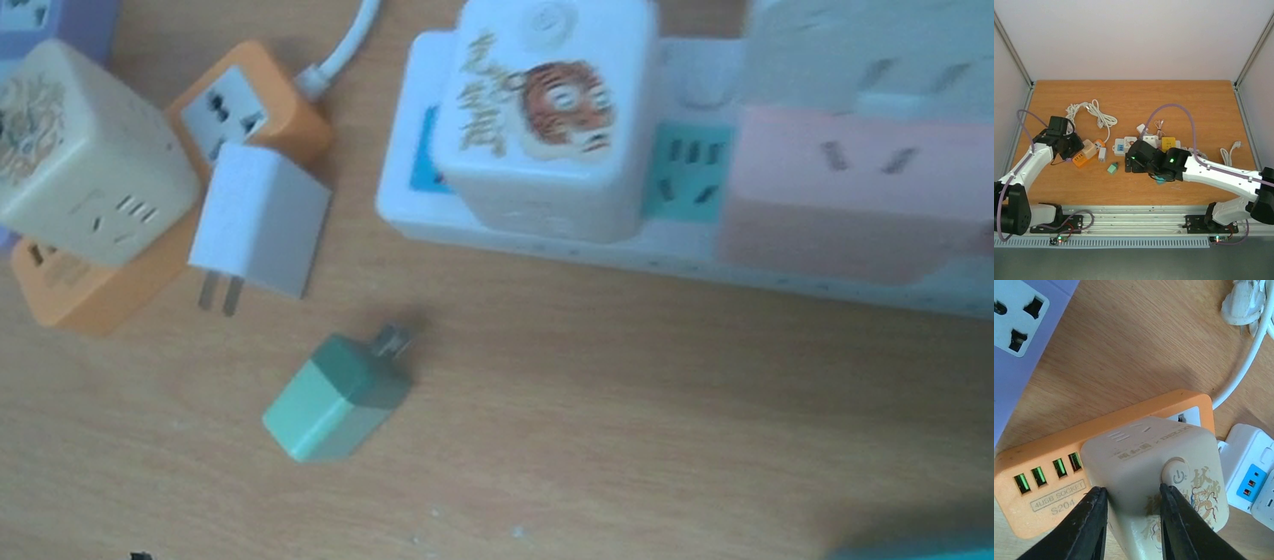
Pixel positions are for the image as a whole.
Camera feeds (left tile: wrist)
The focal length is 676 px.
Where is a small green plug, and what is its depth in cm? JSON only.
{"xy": [334, 401], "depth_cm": 24.2}
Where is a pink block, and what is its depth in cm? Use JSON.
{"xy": [851, 180], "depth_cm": 15.6}
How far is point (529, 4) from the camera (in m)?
0.186
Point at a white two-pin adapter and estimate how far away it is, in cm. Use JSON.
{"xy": [264, 223], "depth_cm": 26.0}
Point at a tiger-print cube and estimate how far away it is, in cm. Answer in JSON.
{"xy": [543, 114], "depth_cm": 18.1}
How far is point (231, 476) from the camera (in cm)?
29.8
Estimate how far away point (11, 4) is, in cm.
33.7
